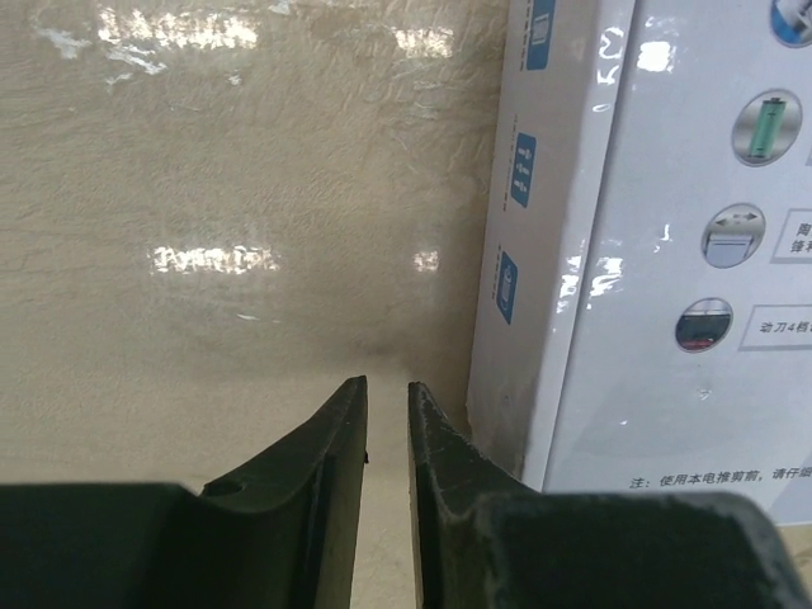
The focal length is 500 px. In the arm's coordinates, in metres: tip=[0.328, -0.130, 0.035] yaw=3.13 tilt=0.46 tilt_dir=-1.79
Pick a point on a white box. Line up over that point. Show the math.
White box: at (660, 381)
Going straight down, the gripper lands at: (382, 355)
Gap right in the image ≈ 0.059 m
Gap up in the image ≈ 0.023 m (as if seen from straight overhead; perspective puts the point's pixel below the landing spot)
Image right, in the arm's axes = (cos(yaw), sin(yaw)) = (cos(3.13), sin(3.13)) = (-1.000, 0.012)
Image up, in the arm's axes = (-sin(yaw), cos(yaw)) = (-0.012, -1.000)
Move = gap right × image right + gap up × image up = 0.059 × (-1.000, 0.012) + 0.023 × (-0.012, -1.000) = (-0.059, -0.022) m
Target = tip + move = (0.328, -0.130) + (-0.059, -0.022) = (0.269, -0.152) m
Length of the move = √((-0.059)² + (-0.022)²) = 0.063 m
Lined up to begin with (within 0.02 m)? 0.063 ≥ 0.02, so no
